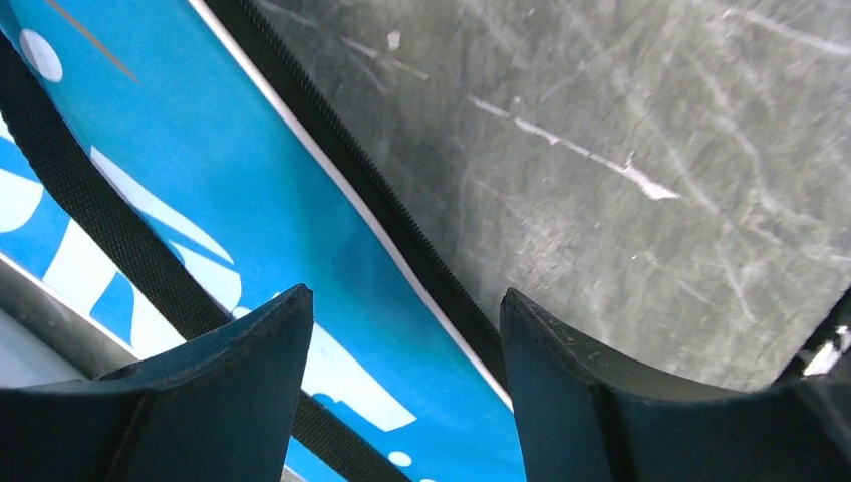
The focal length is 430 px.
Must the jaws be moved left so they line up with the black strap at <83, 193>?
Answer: Yes
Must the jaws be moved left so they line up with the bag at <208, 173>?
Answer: Yes
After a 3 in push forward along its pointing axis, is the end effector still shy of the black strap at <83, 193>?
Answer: No
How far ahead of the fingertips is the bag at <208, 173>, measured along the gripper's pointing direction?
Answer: About 53 mm
